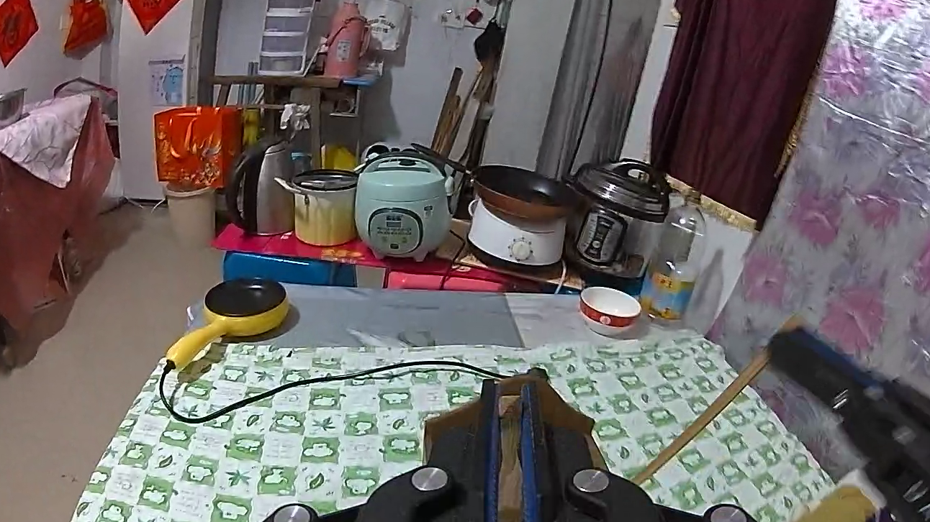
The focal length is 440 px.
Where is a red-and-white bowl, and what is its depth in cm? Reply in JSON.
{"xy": [610, 310], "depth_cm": 83.2}
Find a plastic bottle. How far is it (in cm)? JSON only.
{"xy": [670, 281], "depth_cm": 85.6}
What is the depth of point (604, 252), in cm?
101.7
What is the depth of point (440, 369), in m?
0.64
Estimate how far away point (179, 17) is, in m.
1.42
